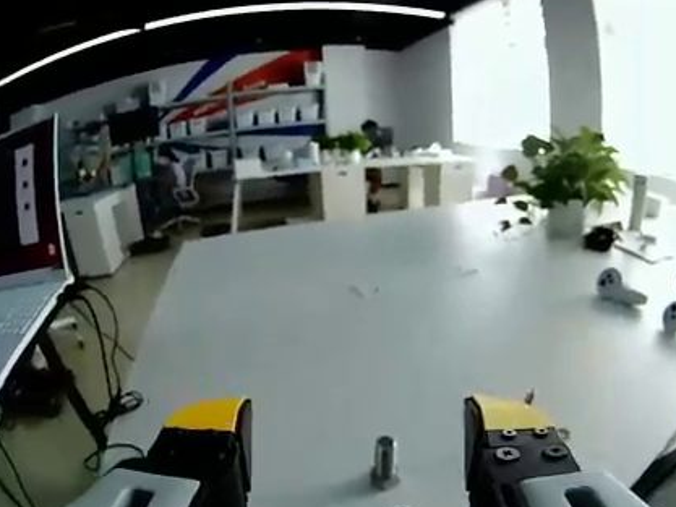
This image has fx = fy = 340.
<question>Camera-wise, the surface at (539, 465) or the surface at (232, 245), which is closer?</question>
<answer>The surface at (539, 465)</answer>
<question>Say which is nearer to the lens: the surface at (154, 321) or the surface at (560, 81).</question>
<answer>The surface at (154, 321)</answer>
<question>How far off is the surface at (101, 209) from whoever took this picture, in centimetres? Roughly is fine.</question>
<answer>296 centimeters</answer>
